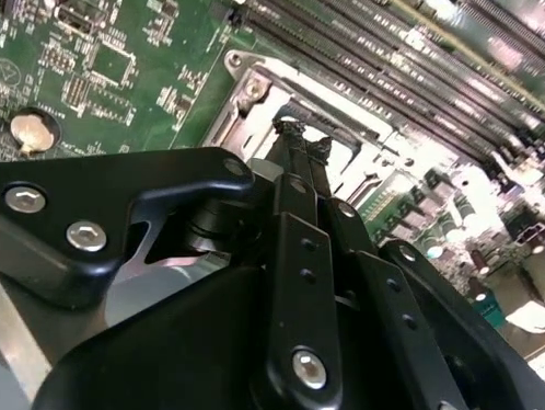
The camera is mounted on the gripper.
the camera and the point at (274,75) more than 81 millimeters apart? yes
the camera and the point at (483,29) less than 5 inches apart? no
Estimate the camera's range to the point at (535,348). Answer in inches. ~9.3 inches
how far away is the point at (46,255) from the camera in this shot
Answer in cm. ~6.6 centimeters
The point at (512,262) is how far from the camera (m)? ~0.244 meters
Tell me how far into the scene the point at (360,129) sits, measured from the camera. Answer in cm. ~19.5 centimeters
